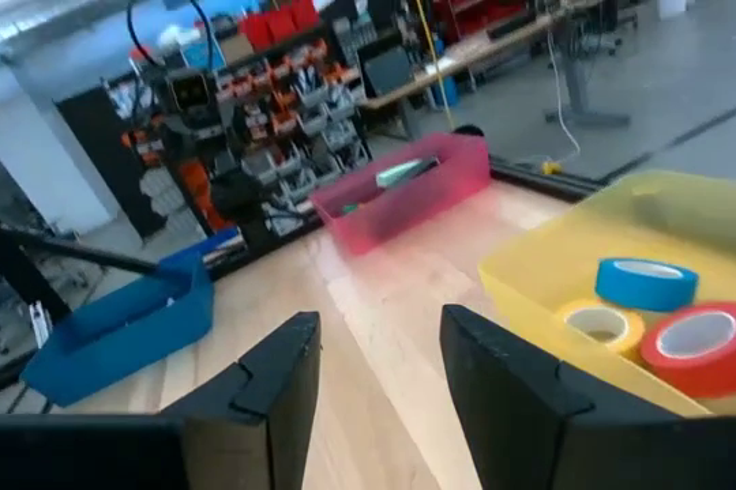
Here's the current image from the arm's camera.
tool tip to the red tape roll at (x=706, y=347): 10.2 inches
